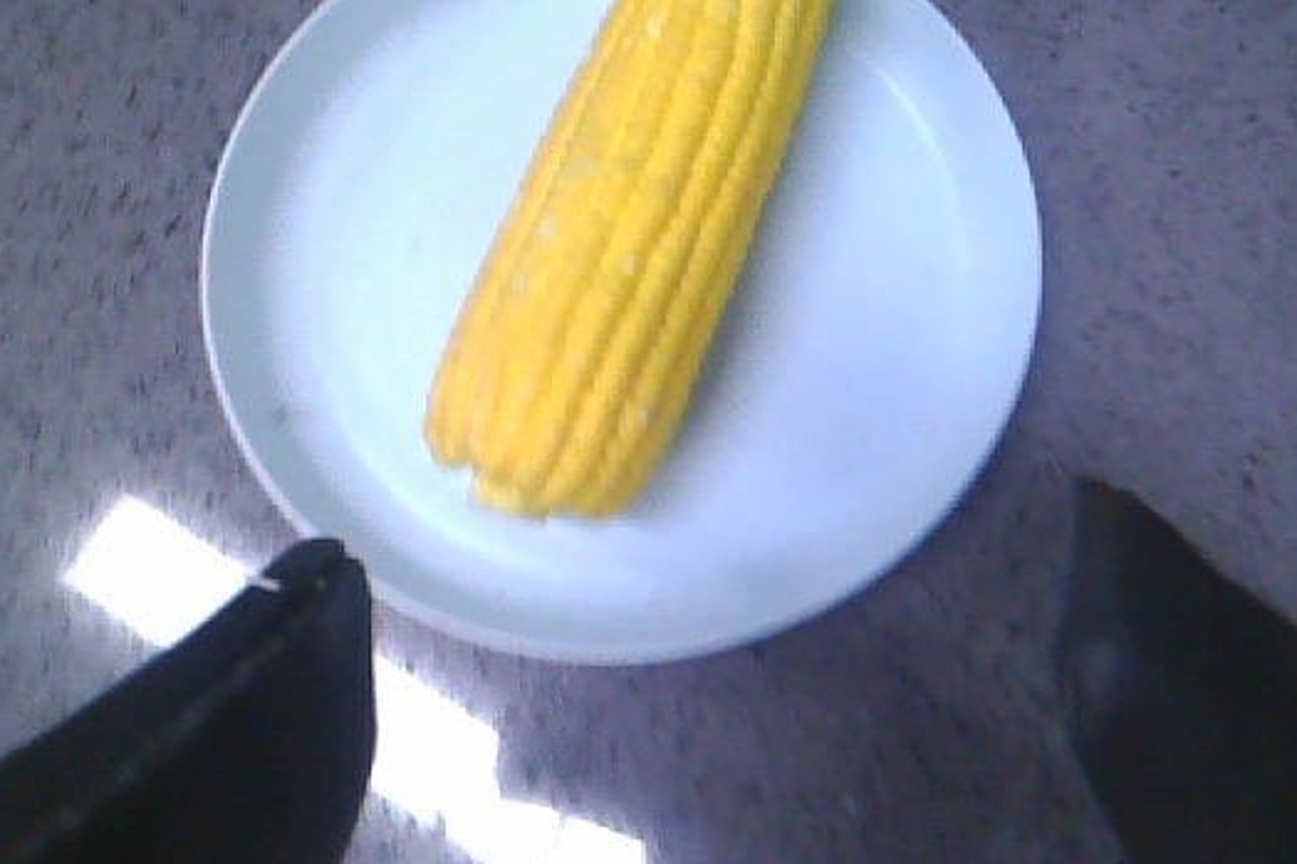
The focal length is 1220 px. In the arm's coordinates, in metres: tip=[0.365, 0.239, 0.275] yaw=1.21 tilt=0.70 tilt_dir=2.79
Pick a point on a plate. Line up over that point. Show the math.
Plate: at (852, 399)
Spot straight below the gripper: (738, 678)
Gap right in the picture ≈ 0.028 m
Gap up in the picture ≈ 0.059 m
Picture right, in the arm's axes = (cos(yaw), sin(yaw)) = (cos(1.21), sin(1.21)) = (0.353, 0.936)
Picture up, in the arm's axes = (-sin(yaw), cos(yaw)) = (-0.936, 0.353)
Move = gap right · picture right + gap up · picture up = 0.028 · (0.353, 0.936) + 0.059 · (-0.936, 0.353) = (-0.045, 0.047) m
Target = tip + move = (0.365, 0.239) + (-0.045, 0.047) = (0.320, 0.286) m
Distance to move = √((-0.045)² + 0.047²) = 0.065 m
Lined up to begin with (within 0.02 m)? 0.065 ≥ 0.02, so no
